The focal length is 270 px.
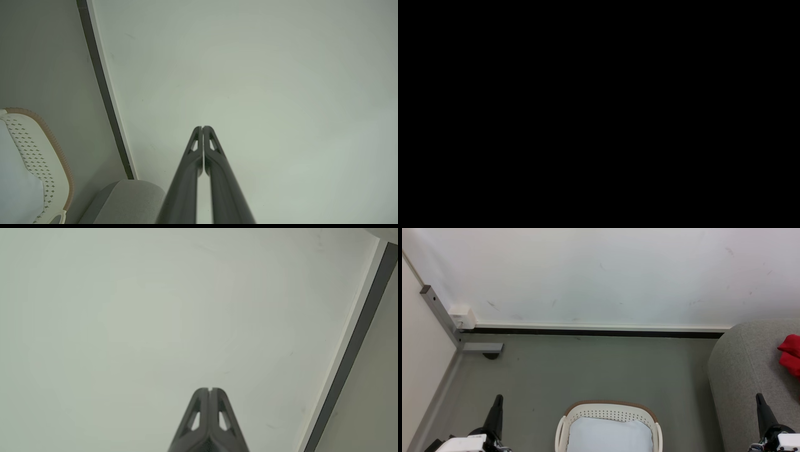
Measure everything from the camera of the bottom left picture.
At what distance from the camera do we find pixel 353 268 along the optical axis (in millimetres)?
649

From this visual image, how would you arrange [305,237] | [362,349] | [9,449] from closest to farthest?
[305,237] < [362,349] < [9,449]

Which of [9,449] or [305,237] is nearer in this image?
[305,237]

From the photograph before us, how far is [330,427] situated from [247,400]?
0.30 meters

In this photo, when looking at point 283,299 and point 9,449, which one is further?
point 9,449

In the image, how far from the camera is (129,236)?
2.016 feet

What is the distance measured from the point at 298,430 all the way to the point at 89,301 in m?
0.75

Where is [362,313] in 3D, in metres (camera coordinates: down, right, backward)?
(-0.069, 0.426, -0.682)

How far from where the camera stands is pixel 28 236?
61.0 centimetres

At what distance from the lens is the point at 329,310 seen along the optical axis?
2.265 ft

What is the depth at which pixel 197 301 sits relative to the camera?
67.6 centimetres

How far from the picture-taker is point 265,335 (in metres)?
0.72

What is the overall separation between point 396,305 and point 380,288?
0.06 metres

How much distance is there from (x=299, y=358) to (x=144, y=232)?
50.9 centimetres

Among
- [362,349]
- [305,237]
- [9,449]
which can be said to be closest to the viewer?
[305,237]

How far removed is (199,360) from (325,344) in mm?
358

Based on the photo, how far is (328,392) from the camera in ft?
2.57

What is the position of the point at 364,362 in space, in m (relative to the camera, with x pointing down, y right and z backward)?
(0.060, 0.460, -0.706)

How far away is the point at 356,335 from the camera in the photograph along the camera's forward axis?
70.8 centimetres

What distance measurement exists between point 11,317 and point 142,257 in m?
0.36

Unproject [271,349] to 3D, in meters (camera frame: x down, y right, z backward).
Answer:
(0.026, 0.202, -0.734)

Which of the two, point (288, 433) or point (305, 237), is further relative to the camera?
point (288, 433)

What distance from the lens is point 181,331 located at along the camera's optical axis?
708mm
